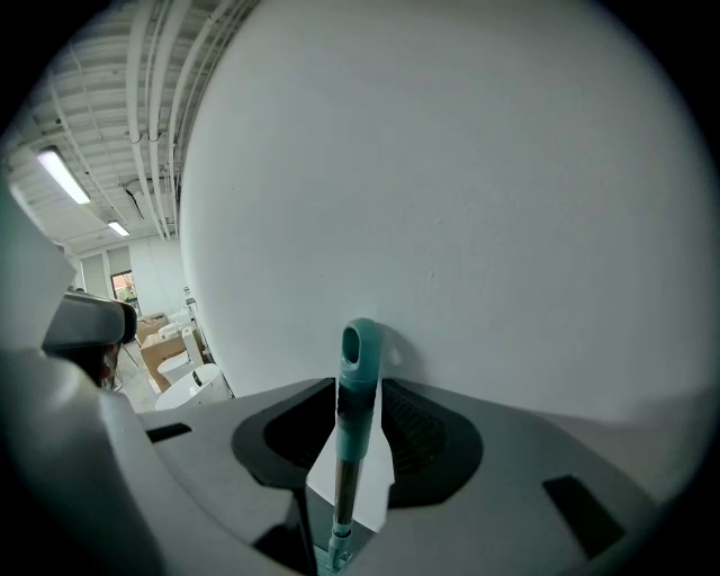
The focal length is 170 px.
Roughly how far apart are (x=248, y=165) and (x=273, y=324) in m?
0.20

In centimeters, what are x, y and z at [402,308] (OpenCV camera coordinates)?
(2.4, 1.1, 9.0)

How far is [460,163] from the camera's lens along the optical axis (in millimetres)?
59

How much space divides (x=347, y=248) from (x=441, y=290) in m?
0.06

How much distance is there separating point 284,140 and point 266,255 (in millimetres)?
113

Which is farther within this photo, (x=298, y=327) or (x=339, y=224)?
(x=298, y=327)

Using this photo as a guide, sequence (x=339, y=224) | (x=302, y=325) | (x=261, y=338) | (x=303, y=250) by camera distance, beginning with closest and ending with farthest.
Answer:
(x=339, y=224)
(x=303, y=250)
(x=302, y=325)
(x=261, y=338)

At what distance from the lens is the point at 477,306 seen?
0.225ft

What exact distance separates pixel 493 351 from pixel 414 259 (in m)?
0.06

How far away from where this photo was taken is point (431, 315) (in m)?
0.08

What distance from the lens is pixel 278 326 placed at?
17.5 cm

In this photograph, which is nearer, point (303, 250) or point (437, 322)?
point (437, 322)

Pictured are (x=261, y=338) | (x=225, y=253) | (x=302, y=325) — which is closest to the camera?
(x=302, y=325)

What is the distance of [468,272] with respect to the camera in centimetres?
6.8

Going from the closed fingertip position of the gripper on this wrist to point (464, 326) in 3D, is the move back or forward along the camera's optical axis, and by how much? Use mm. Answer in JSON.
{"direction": "back", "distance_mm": 33}

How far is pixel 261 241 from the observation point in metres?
0.16

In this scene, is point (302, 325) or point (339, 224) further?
point (302, 325)

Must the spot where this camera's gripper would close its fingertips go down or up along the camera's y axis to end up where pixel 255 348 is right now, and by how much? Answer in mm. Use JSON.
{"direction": "down", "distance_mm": 41}

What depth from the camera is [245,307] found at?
229 mm

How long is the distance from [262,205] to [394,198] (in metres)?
0.14

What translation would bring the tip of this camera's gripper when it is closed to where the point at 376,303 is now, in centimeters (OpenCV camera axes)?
(1.7, -4.5, -0.8)

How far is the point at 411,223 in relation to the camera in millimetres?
78

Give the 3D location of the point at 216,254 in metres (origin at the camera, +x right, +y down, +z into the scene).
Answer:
(-0.304, -0.074, 0.300)

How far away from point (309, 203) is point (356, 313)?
84 mm

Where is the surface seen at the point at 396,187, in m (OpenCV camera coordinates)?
(0.019, -0.052, 0.078)

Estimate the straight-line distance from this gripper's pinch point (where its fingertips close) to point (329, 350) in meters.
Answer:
0.03

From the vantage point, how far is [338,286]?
0.369 ft
